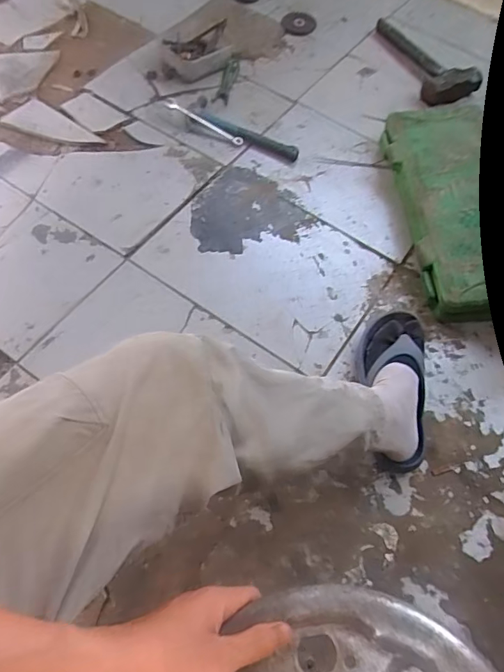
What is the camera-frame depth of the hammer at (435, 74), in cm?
113.0
